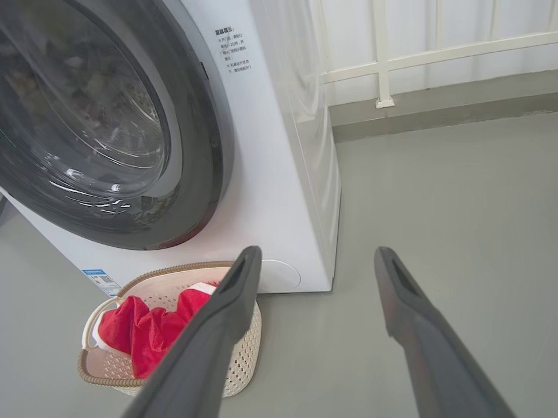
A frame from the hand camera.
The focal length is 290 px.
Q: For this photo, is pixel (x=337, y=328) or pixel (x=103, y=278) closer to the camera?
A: pixel (x=337, y=328)
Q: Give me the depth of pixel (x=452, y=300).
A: 17.9 inches
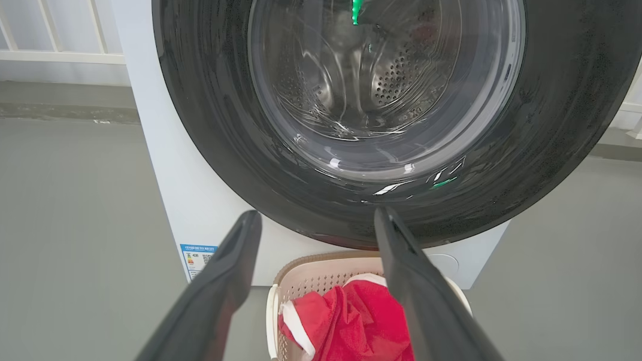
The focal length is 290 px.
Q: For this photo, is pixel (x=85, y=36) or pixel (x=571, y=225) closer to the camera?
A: pixel (x=571, y=225)
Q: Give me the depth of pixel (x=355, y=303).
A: 18.0 inches
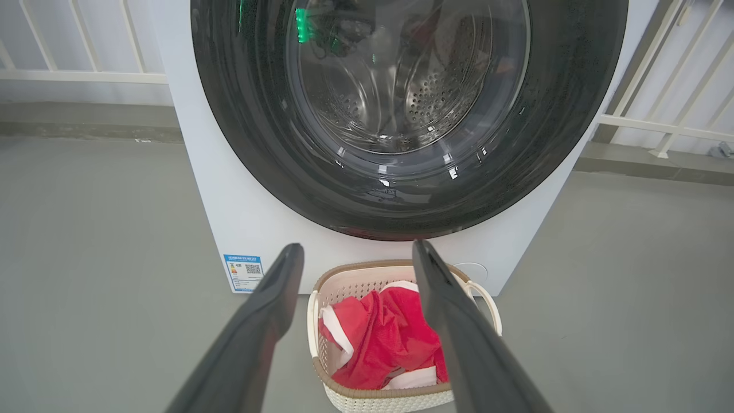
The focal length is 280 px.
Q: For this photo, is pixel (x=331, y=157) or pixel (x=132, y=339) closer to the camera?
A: pixel (x=331, y=157)
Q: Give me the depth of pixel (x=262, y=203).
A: 16.4 inches
